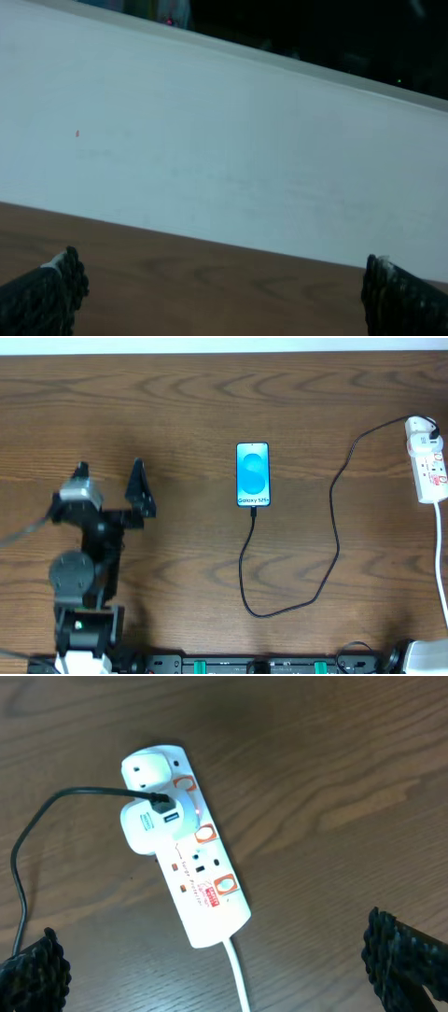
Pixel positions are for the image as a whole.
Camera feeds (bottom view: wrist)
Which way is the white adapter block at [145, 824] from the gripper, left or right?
Easy: left.

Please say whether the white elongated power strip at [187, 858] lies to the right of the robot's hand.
No

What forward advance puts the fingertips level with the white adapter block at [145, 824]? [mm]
That'd be 182 mm.

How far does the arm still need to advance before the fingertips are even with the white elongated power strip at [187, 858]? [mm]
Estimated 194 mm.

